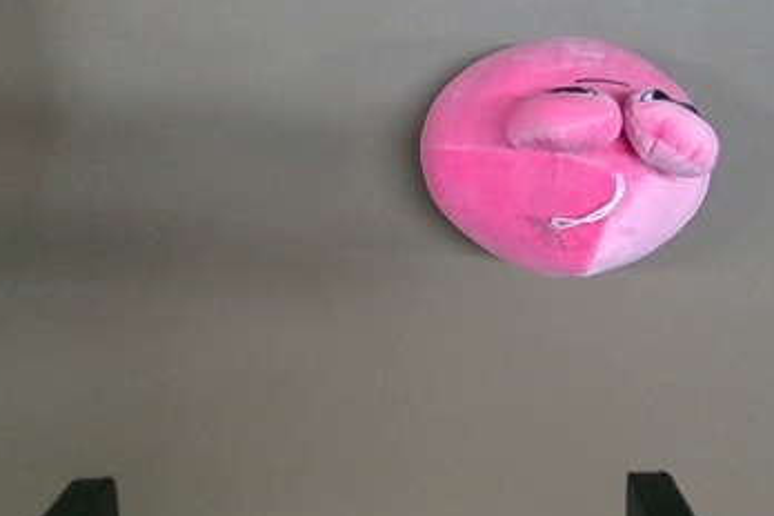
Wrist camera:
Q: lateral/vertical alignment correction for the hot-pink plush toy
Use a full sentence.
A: Lining up the fingers on the hot-pink plush toy means moving them 9 centimeters to the right and 3 centimeters up.
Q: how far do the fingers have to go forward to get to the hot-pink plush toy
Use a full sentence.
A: In the gripper's forward direction, the gap from the tips to the hot-pink plush toy measures 33 centimeters.
